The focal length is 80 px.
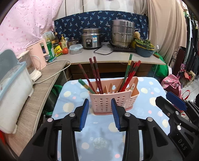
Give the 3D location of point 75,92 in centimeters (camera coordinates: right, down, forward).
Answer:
(-13.8, 7.0, 42.0)

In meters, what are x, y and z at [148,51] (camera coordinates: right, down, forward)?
(0.509, -0.299, 0.648)

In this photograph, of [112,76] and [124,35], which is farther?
[112,76]

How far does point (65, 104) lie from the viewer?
1.165 feet

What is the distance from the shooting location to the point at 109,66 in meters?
0.764

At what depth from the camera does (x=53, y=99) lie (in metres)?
0.561

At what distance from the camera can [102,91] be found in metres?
0.284

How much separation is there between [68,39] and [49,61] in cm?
58.4

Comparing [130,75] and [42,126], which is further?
[130,75]

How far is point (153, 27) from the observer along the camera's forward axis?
69.1 centimetres

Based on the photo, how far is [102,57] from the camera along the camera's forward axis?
67.1 centimetres

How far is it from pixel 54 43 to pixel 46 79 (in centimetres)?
62.3

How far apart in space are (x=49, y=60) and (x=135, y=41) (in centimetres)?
94.3

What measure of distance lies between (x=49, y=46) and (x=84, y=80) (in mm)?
522

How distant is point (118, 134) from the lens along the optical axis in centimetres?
23.8

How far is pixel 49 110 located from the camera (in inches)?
19.14

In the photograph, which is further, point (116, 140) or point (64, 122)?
point (116, 140)
